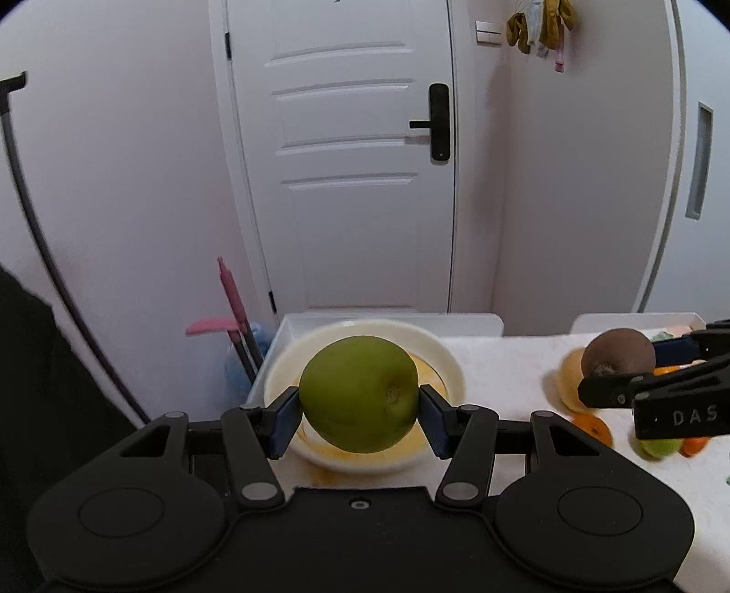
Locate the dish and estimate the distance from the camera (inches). (438, 360), 14.4 inches
